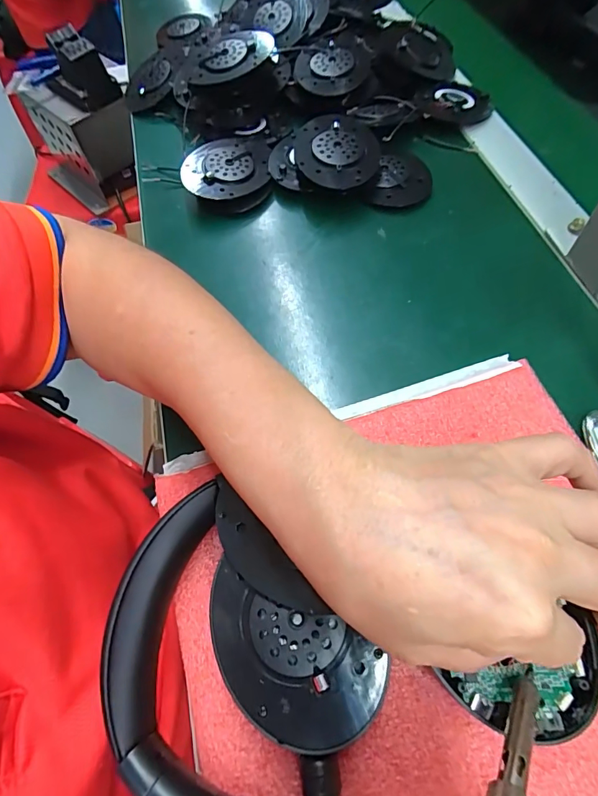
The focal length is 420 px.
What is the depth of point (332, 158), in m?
0.345
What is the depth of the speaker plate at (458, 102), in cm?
39.9
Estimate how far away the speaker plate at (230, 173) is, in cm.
36.4
